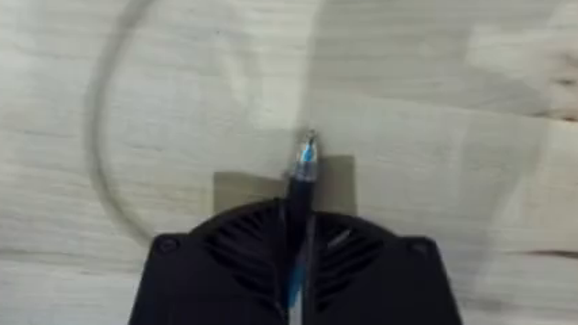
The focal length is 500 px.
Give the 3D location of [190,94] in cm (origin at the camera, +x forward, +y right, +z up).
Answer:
(19.4, -3.9, 2.7)

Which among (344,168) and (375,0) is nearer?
(375,0)

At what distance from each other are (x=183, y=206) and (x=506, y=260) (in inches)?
5.66

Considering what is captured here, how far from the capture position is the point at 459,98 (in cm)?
19.6

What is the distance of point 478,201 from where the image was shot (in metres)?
0.210

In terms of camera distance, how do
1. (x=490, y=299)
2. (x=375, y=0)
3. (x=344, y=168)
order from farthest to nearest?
(x=490, y=299)
(x=344, y=168)
(x=375, y=0)

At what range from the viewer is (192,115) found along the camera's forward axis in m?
0.196

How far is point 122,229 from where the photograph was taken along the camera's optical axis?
8.31 inches

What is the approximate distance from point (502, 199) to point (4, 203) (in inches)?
8.24

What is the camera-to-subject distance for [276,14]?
7.29 inches

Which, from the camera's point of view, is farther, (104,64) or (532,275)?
(532,275)

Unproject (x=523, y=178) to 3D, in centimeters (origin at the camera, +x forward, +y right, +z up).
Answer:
(20.7, 9.8, -0.7)

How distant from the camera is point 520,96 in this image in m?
0.196

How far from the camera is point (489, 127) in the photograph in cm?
20.0

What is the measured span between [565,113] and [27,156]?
217 millimetres

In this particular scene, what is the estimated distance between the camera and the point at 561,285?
0.733 ft

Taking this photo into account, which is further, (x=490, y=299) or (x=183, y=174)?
(x=490, y=299)

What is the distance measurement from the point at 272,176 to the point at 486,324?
12.3 centimetres

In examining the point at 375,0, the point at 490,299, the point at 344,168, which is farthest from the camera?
the point at 490,299

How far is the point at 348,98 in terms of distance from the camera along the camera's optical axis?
19.5cm

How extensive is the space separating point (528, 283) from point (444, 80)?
103 millimetres

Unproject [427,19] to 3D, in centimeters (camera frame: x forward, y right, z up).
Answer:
(18.6, 5.2, 5.4)

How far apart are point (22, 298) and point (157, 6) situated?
0.144 metres
